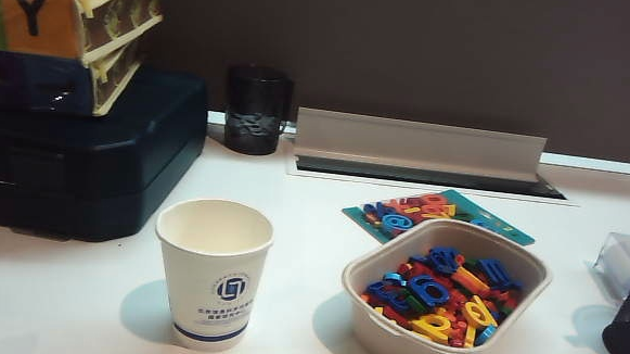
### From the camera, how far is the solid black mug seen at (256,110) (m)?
0.628 m

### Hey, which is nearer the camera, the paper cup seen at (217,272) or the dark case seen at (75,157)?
the paper cup

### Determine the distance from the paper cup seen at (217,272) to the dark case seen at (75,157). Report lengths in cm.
17.8 cm

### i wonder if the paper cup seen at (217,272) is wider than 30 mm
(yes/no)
yes

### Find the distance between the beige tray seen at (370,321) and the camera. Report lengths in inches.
13.0 in

